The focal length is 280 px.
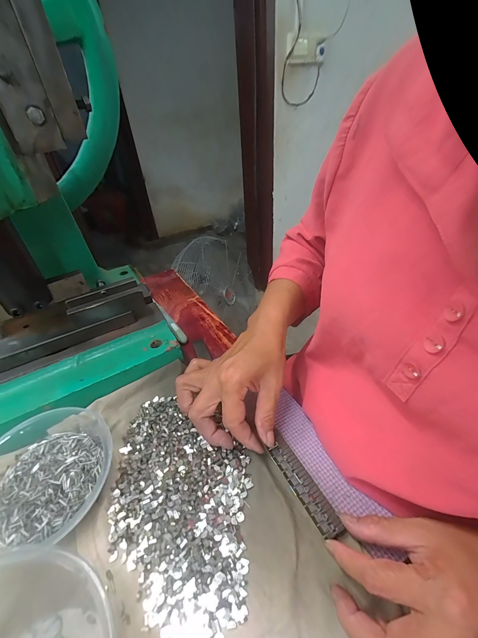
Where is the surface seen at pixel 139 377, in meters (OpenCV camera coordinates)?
(-0.120, 0.071, 0.341)

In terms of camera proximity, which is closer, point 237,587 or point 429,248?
point 429,248

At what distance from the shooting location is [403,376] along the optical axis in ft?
0.671

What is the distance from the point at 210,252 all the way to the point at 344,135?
949 millimetres

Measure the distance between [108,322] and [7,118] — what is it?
21.0cm

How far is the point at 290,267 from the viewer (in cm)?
36.4

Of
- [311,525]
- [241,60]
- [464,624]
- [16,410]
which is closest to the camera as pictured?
[464,624]

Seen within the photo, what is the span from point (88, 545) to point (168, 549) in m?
0.072

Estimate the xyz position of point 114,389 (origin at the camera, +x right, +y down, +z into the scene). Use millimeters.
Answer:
(-145, 82, 329)

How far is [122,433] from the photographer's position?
1.002ft

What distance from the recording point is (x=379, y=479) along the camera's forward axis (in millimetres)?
231

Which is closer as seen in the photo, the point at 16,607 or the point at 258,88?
the point at 16,607

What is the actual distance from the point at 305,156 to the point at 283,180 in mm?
152

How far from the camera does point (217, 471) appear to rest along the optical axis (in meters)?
0.265

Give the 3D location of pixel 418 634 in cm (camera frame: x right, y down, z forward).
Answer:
(10.3, 18.0, 16.1)

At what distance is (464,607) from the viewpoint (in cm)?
16.0

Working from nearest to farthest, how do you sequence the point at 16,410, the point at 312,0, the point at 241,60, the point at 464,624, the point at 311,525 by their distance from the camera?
1. the point at 464,624
2. the point at 311,525
3. the point at 16,410
4. the point at 312,0
5. the point at 241,60

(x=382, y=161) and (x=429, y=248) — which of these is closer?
(x=429, y=248)

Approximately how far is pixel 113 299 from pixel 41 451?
17.0cm

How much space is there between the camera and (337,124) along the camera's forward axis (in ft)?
4.495

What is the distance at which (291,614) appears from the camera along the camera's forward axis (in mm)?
194

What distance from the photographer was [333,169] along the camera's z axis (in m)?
0.279

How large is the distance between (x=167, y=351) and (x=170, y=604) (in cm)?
22.1
